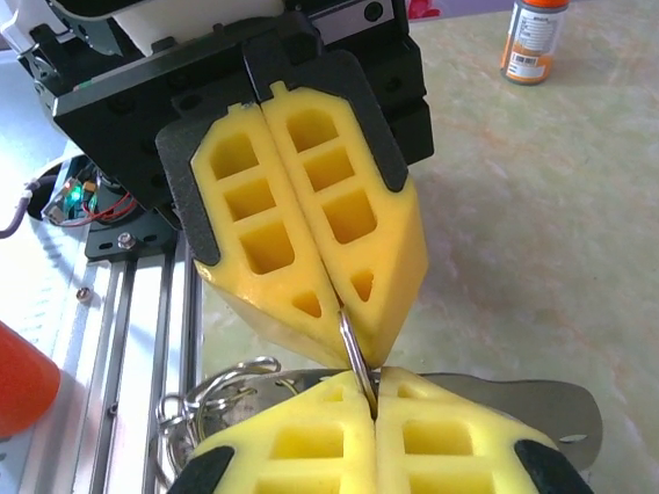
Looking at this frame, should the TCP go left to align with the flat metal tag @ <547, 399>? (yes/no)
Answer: No
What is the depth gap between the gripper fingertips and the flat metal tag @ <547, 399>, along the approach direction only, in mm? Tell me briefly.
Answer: Around 138mm forward.
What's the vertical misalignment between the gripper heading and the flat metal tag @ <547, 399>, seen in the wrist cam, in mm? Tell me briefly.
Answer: Go 150mm down.
